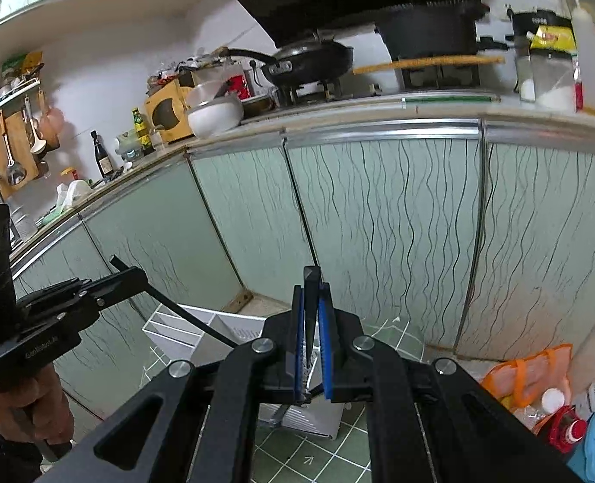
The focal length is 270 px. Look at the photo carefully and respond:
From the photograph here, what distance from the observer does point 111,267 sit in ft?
2.30

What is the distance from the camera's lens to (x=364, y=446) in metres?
0.27

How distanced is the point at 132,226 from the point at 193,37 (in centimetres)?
129.5

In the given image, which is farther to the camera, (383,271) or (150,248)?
(150,248)

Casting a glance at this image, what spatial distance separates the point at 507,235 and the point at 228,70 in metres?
1.27

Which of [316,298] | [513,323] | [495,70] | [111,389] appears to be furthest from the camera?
[111,389]

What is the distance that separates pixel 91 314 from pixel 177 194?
2.741 feet

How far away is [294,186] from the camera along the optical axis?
678 mm

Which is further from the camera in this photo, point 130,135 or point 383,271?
point 130,135

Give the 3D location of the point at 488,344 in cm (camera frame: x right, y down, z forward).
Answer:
(53.3, 29.9, 56.3)

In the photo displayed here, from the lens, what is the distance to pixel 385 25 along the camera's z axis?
1.687 feet

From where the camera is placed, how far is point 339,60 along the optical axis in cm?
67.7

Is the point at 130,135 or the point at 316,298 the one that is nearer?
the point at 316,298

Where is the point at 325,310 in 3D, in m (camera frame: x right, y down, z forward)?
(0.011, 0.028, 0.102)

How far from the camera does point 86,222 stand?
61.5 cm

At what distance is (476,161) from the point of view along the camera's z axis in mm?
382

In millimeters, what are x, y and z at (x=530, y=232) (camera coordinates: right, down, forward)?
(448, -12, 365)

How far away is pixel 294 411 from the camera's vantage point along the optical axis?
8.65 inches

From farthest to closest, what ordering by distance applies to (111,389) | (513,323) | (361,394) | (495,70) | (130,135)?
(130,135)
(111,389)
(495,70)
(513,323)
(361,394)

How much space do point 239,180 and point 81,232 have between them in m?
0.53

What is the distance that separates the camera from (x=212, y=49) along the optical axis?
1193mm

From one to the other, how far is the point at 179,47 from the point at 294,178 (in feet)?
4.43

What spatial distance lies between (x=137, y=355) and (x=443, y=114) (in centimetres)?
114.5
